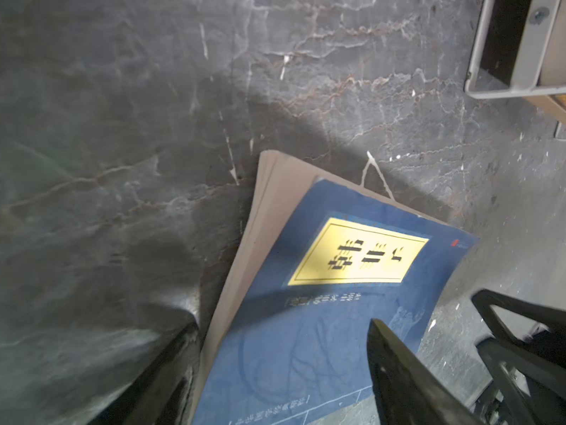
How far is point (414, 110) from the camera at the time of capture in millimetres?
139

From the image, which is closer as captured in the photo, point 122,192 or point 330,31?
point 122,192

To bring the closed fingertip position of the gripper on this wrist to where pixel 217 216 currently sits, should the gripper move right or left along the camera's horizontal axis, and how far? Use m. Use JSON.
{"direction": "left", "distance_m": 0.025}

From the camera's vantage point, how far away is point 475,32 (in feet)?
0.505

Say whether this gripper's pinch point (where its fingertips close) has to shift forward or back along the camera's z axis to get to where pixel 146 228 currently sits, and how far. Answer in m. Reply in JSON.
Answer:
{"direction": "back", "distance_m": 0.018}

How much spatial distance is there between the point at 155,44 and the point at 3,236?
0.203 ft

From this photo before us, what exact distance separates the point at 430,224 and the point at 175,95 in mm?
132

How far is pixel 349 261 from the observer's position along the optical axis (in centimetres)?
10.5

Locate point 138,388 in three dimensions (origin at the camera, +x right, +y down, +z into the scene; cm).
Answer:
(-3.9, 4.4, 6.6)

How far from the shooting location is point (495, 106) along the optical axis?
0.646 ft

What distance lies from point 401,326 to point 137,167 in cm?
18.3

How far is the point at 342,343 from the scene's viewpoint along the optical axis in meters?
0.134

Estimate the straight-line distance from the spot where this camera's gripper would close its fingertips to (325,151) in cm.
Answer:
7.8

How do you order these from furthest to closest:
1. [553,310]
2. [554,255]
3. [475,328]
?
[554,255] > [475,328] > [553,310]

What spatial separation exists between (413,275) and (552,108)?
6.69 inches

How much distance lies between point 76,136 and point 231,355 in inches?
3.31

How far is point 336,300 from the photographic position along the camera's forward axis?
116 millimetres

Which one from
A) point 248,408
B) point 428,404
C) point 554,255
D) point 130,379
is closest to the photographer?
point 428,404

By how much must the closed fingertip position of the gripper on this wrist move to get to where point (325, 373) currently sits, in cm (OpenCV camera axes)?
(2.4, 3.7, 4.0)

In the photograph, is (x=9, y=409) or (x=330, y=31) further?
(x=330, y=31)

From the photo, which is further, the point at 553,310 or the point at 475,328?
the point at 475,328

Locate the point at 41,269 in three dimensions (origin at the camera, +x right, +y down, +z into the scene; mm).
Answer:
(-67, 15, 67)

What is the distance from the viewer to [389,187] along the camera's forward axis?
0.144 meters

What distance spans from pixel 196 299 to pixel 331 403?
116mm

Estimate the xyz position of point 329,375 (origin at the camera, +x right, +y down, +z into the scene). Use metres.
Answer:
(0.026, 0.086, 0.138)

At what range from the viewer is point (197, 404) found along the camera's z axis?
0.094 m

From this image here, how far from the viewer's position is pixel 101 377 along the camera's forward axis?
8.3cm
